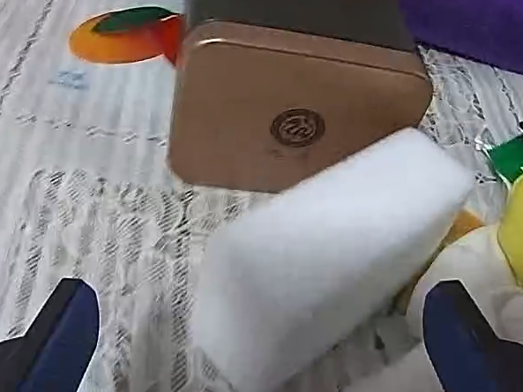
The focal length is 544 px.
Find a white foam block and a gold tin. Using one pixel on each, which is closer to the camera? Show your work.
White foam block: pixel (332, 249), depth ≈ 12.9 cm
Gold tin: pixel (295, 62), depth ≈ 15.6 cm
Depths: 12.9 < 15.6
Closer to the camera: white foam block
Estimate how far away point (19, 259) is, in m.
0.155
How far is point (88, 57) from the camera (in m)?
0.228
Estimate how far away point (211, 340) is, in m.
0.143
